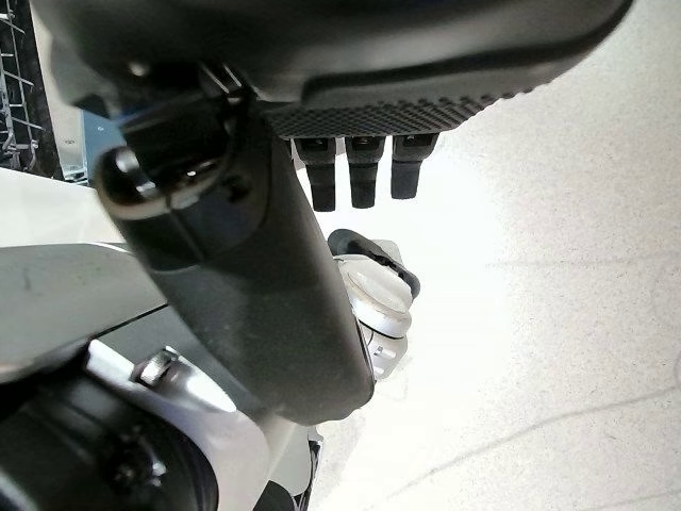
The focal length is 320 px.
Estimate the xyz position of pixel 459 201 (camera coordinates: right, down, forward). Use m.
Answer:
(0.219, -0.118, 0.589)

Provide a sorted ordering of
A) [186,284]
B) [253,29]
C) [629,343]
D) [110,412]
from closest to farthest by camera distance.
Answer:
[253,29] → [186,284] → [110,412] → [629,343]

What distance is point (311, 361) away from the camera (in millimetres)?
101

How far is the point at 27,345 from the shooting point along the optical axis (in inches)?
3.85

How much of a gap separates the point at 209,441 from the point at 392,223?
53.0cm

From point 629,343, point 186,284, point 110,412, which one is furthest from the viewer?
point 629,343

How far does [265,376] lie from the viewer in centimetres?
10.1

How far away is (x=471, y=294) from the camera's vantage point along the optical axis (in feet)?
1.96

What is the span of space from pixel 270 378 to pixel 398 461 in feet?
2.13

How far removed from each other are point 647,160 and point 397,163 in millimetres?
665

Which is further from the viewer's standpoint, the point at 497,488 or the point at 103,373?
the point at 497,488

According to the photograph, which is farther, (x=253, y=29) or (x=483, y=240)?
(x=483, y=240)

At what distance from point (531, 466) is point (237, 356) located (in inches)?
29.00

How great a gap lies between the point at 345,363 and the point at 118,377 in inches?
2.95

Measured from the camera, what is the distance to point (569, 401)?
0.59 meters

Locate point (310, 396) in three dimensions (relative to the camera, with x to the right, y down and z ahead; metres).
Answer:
(-0.011, 0.049, 0.121)

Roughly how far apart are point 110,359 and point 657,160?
0.80 metres

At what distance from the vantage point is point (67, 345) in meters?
0.10

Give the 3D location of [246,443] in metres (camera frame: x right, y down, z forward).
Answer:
(-0.037, 0.069, 0.126)

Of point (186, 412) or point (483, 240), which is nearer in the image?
point (186, 412)

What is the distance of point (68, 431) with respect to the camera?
0.296ft

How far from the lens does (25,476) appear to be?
8.1 cm

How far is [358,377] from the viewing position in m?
0.13
